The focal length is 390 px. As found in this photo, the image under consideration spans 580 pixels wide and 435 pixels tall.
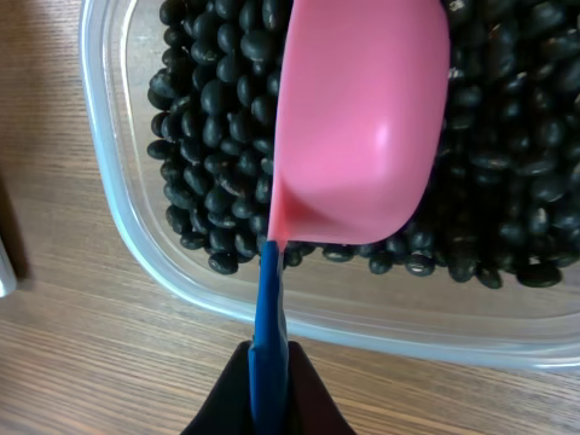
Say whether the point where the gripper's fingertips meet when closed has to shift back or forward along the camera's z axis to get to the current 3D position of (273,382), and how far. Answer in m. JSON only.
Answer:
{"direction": "back", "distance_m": 0.027}

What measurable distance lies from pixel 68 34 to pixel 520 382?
27.8cm

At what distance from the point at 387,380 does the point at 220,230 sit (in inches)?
5.27

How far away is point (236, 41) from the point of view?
0.11 meters

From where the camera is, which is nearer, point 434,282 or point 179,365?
point 434,282

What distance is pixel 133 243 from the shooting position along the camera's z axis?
130 millimetres

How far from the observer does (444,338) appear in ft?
0.36

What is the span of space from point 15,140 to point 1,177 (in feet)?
0.11

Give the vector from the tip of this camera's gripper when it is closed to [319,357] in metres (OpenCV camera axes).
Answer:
(0.021, 0.042, 0.122)

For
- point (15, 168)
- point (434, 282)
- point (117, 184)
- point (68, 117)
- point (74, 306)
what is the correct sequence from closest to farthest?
point (117, 184)
point (434, 282)
point (68, 117)
point (15, 168)
point (74, 306)

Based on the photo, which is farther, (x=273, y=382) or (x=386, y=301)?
(x=386, y=301)

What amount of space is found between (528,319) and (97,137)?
7.29 inches

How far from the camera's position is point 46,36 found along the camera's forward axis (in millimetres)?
199

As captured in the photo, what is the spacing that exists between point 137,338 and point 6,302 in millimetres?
126

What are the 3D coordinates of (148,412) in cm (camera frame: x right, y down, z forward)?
(-10.7, 14.7, 28.9)

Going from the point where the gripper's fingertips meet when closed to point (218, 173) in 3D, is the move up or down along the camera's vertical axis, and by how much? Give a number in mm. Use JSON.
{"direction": "up", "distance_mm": 49}

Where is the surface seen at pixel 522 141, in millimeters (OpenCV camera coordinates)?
(65, -21, 111)

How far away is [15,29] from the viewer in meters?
0.20

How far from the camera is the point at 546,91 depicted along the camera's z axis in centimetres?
10.7

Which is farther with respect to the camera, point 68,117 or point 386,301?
point 68,117

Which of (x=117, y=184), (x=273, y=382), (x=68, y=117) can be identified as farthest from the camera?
(x=68, y=117)

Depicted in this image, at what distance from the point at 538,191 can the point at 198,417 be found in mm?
106

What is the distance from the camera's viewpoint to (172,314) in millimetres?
242

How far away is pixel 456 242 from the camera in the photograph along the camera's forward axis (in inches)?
4.71

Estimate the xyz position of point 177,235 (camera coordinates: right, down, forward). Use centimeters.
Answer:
(-4.1, 0.6, 13.9)

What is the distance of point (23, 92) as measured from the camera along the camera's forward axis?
0.22 m

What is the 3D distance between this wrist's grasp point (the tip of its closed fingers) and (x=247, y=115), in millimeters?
70
